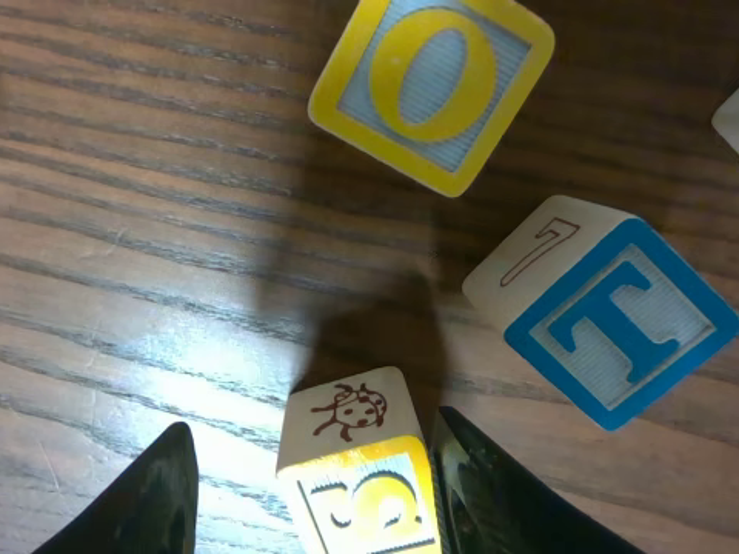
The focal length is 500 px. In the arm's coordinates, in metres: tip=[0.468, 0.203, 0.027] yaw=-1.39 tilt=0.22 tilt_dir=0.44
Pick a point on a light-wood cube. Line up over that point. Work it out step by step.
Light-wood cube: at (354, 468)
Where the gripper would land: (301, 432)
Offset right in the image ~ 0.012 m
Offset up in the image ~ -0.003 m
Image right, in the arm's axes = (cos(yaw), sin(yaw)) = (cos(-1.39), sin(-1.39)) = (0.180, -0.984)
Image up, in the arm's axes = (-sin(yaw), cos(yaw)) = (0.984, 0.180)
Move = offset right * image right + offset up * image up = 0.012 * (0.180, -0.984) + (-0.003) * (0.984, 0.180) = (-0.001, -0.012) m
Target = tip + move = (0.468, 0.203) + (-0.001, -0.012) = (0.467, 0.191) m
Distance to move = sqrt((-0.001)**2 + (-0.012)**2) = 0.012 m
Lined up to begin with (within 0.02 m)? 0.012 < 0.02, so yes
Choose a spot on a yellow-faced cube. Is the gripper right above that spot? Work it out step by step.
Yellow-faced cube: at (436, 63)
Where the gripper would land: (301, 432)
Offset right in the image ~ 0.022 m
Offset up in the image ~ 0.070 m
Image right, in the arm's axes = (cos(yaw), sin(yaw)) = (cos(-1.39), sin(-1.39)) = (0.180, -0.984)
Image up, in the arm's axes = (-sin(yaw), cos(yaw)) = (0.984, 0.180)
Move = offset right * image right + offset up * image up = 0.022 * (0.180, -0.984) + 0.070 * (0.984, 0.180) = (0.073, -0.009) m
Target = tip + move = (0.468, 0.203) + (0.073, -0.009) = (0.541, 0.194) m
Distance to move = sqrt(0.073**2 + (-0.009)**2) = 0.074 m
Lined up (within 0.02 m)? 0.074 >= 0.02, so no
